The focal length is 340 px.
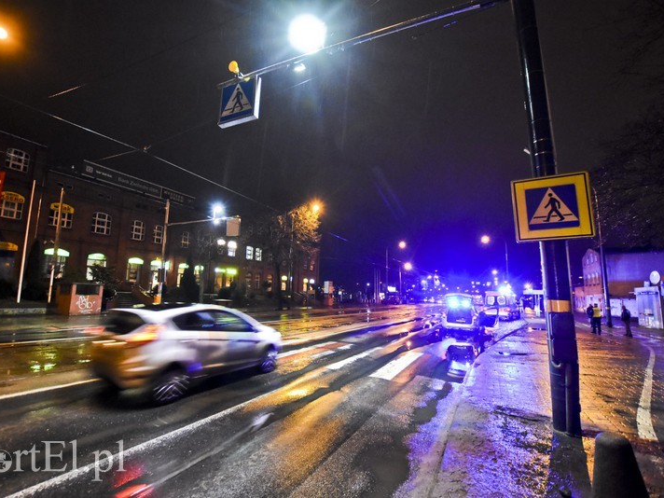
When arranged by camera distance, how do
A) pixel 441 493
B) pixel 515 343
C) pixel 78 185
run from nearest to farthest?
pixel 441 493 < pixel 515 343 < pixel 78 185

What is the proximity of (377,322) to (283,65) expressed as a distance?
20.3 metres

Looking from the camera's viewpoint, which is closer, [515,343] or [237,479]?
[237,479]

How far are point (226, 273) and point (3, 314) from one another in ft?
92.7

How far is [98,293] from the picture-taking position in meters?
23.2

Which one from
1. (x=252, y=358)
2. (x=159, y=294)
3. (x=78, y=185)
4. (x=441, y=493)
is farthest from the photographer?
(x=78, y=185)

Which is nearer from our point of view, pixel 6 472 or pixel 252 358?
pixel 6 472

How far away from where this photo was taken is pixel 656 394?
7118 mm

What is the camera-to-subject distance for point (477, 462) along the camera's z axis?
4084 millimetres

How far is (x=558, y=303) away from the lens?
15.9ft

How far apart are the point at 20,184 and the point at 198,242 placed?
50.3ft

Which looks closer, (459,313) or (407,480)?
(407,480)

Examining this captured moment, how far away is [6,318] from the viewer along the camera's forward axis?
18.3 meters

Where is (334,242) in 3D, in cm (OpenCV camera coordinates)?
(30, -131, 7586)

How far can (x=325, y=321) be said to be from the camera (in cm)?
2380

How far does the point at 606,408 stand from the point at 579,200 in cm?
392

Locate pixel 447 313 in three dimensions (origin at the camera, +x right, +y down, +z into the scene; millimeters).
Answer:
(5882, 3353, 17873)

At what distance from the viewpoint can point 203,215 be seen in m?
45.4

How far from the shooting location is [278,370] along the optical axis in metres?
8.51

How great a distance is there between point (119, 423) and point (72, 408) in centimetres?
116

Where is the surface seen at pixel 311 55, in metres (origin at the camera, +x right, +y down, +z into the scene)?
(-0.40, -3.51, 6.17)

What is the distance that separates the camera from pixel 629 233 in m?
12.1

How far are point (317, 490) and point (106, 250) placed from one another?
38.3 m
